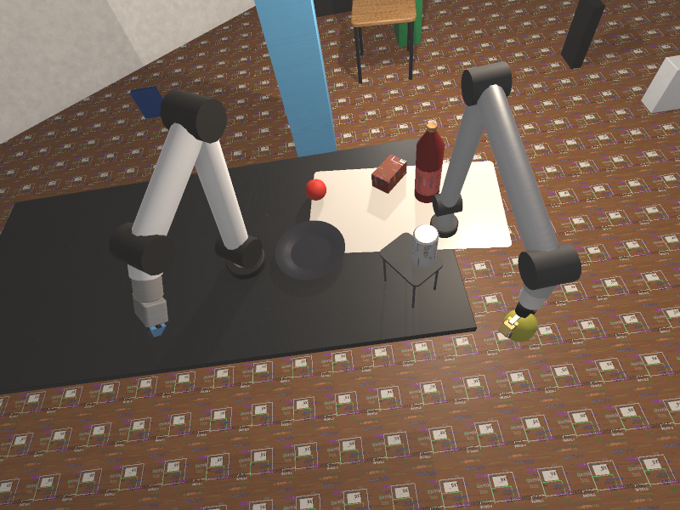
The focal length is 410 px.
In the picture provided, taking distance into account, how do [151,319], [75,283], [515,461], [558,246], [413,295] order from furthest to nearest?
[515,461], [75,283], [413,295], [151,319], [558,246]

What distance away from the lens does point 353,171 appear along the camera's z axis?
1.590 meters

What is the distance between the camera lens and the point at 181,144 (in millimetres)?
955

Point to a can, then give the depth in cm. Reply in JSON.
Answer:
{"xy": [424, 246], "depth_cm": 104.0}

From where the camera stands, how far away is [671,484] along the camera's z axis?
1.546 meters

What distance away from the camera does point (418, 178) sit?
138.1cm

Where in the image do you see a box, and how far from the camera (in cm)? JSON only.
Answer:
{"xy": [388, 173], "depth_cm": 147.3}

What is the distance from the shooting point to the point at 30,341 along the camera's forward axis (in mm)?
1351

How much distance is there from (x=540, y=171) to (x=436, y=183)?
4.599 feet

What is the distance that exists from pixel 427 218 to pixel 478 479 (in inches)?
42.45

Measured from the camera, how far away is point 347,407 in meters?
1.844

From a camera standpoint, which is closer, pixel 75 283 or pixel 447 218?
pixel 447 218

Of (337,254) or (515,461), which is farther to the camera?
(515,461)

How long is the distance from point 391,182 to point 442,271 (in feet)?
1.276

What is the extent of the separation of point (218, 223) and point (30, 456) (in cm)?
165.5

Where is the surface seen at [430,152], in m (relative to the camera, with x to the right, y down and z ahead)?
(0.281, -0.318, 1.263)

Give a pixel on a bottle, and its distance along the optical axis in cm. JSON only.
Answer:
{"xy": [428, 164], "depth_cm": 130.1}

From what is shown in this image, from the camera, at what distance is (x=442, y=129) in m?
2.743

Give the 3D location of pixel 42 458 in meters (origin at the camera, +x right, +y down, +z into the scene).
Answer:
(-1.379, 0.945, 1.888)

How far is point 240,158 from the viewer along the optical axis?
2.836m
